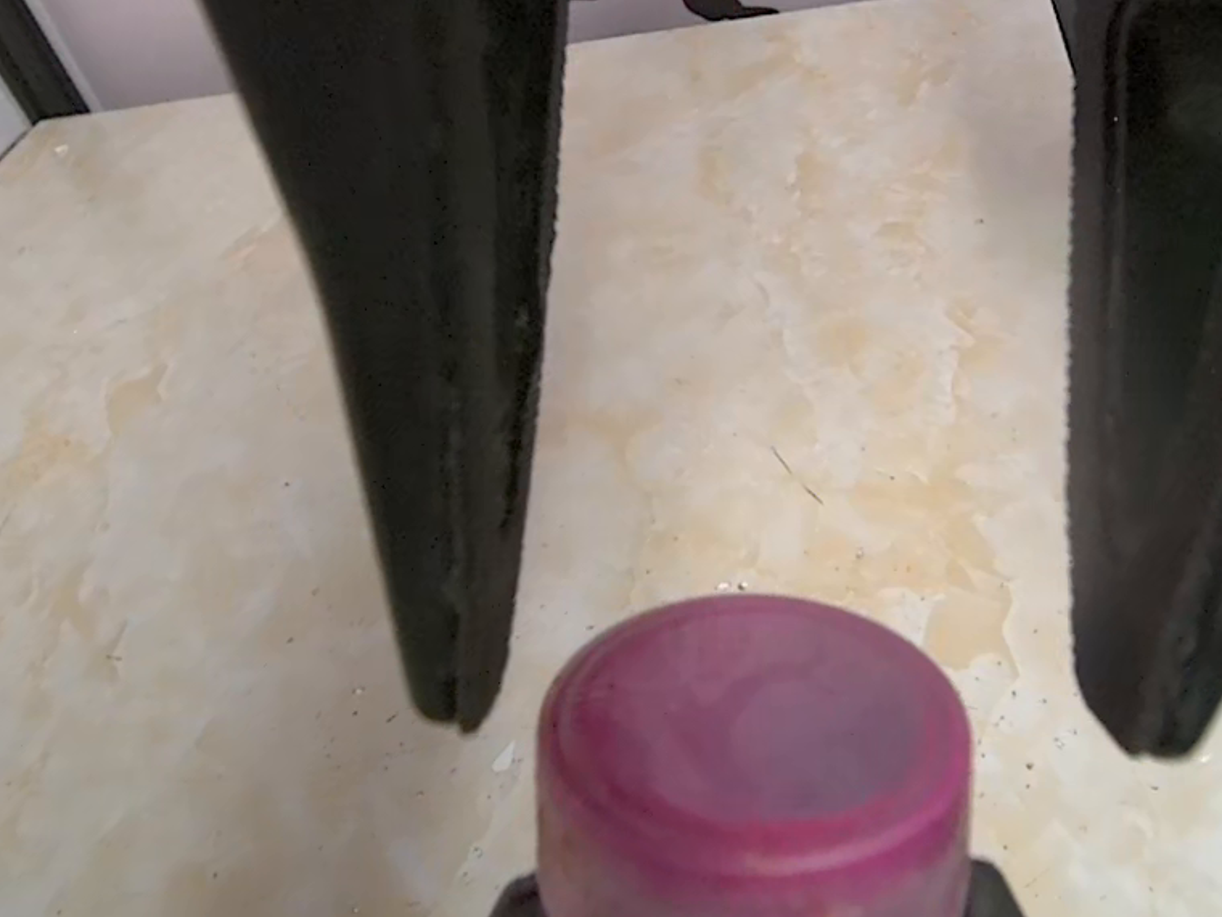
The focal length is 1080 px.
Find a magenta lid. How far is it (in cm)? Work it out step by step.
Pixel: (746, 726)
Edge pixels: (540, 806), (967, 819)
Size in the image = √((967 − 540)² + (819 − 806)²) = 427 px
Real size ≈ 3.1 cm
Depth = focal length × real size / size in the image = 1080 × 3.1 / 427 = 7.8 cm
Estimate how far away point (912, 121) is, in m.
0.572
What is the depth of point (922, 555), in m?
0.370
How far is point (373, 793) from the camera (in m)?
0.344
